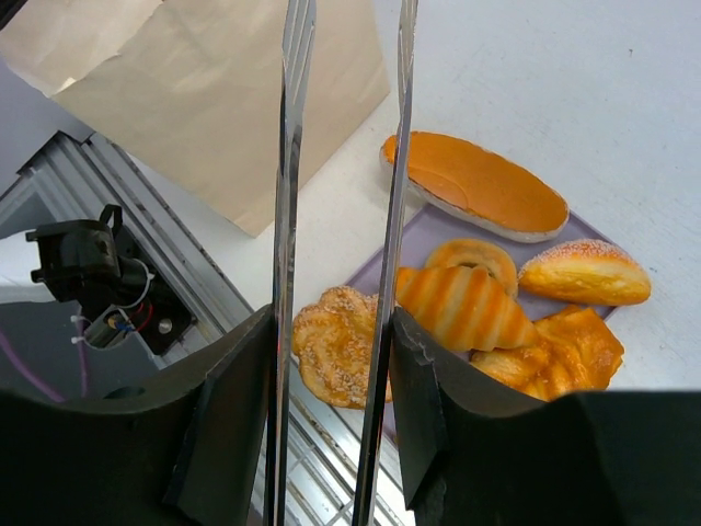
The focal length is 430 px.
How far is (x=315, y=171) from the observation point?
21.67 inches

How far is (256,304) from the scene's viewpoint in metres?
0.53

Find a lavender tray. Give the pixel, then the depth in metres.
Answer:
[434,224], 0.493 metres

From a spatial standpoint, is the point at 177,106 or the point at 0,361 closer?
the point at 177,106

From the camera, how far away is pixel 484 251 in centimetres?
43.9

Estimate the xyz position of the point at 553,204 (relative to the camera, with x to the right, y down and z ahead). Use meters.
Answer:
(0.206, -0.066, 0.433)

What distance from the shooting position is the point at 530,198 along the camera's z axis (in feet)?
1.43

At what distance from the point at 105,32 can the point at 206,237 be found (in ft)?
1.06

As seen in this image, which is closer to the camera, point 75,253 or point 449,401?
point 449,401

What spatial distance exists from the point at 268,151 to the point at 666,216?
42.5cm

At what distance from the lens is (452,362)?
0.10 meters

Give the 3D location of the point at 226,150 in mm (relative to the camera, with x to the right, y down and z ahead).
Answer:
(-122, -116, 419)

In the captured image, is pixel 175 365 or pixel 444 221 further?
pixel 444 221

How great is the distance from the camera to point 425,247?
1.604 ft

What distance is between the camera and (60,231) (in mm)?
440

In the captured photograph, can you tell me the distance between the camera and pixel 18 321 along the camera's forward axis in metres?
0.61

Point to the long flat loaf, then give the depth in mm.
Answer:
(473, 184), 443 mm

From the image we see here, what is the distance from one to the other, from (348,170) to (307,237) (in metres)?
0.10

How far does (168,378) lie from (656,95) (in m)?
0.58
